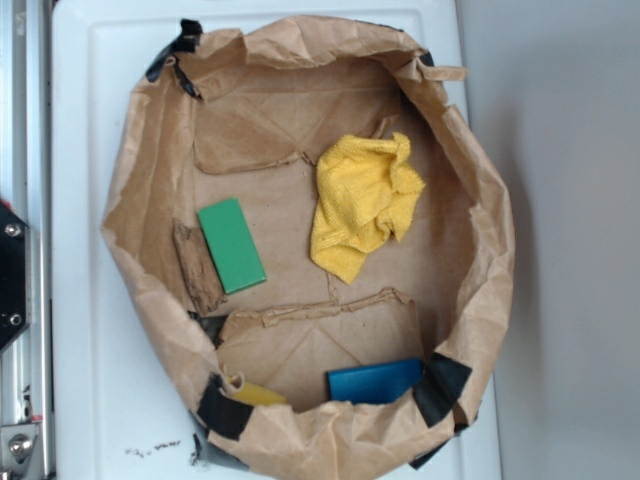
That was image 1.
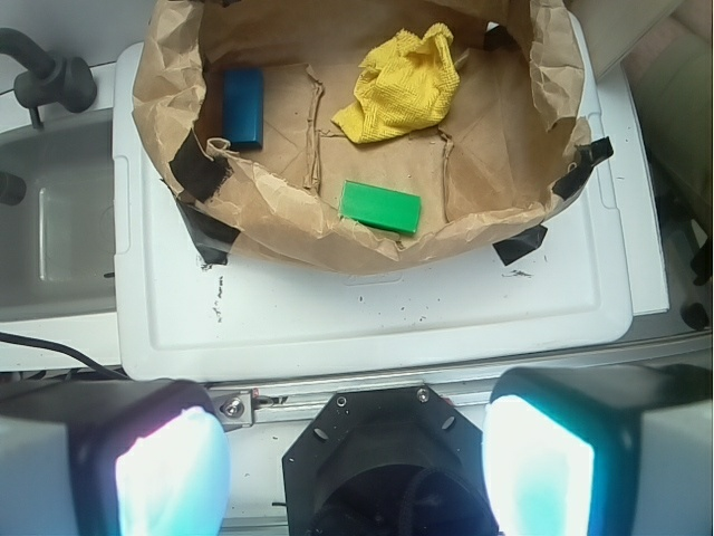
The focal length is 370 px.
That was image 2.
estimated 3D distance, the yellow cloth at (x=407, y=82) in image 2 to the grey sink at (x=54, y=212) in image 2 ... 38.1 cm
